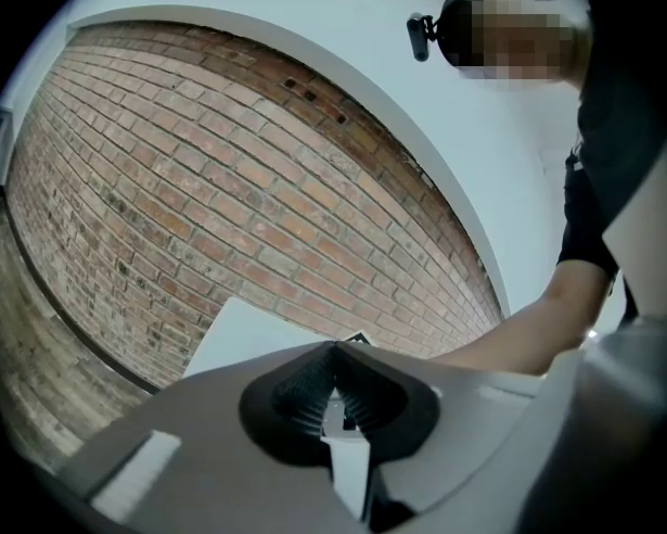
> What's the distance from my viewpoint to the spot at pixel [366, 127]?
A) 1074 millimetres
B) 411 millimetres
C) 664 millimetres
B)
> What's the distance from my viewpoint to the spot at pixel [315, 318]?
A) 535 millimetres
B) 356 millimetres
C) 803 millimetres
A)
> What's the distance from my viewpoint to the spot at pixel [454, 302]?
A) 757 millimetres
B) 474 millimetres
A)
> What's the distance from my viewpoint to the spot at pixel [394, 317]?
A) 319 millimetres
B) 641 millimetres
B)
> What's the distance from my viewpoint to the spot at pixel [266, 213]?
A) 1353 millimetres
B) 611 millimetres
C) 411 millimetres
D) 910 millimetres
C)
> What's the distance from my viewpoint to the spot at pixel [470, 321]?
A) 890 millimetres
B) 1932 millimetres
A)
